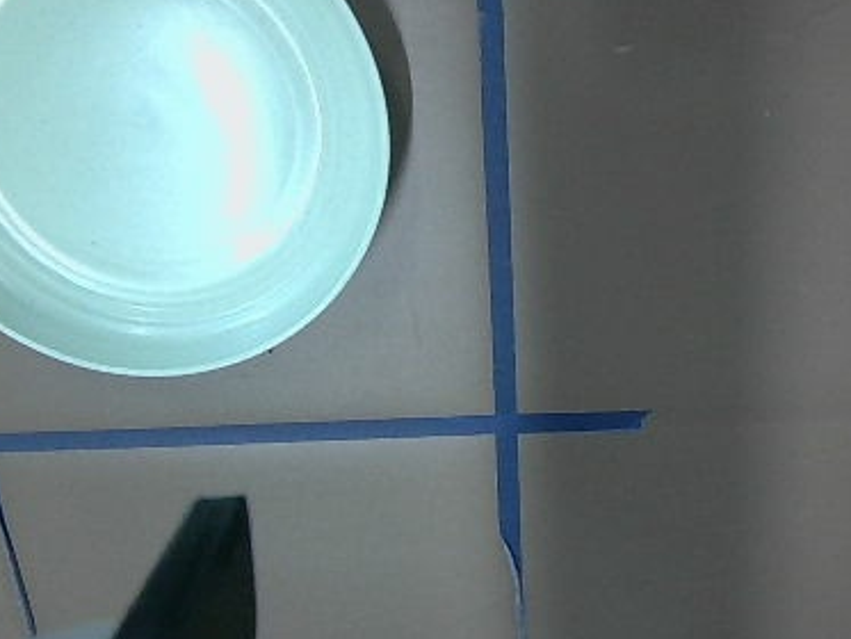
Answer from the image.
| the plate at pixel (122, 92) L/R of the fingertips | left |
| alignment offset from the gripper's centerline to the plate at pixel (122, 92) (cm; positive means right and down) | [-16.0, -4.9] |
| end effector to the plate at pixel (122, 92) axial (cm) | 26.4 |
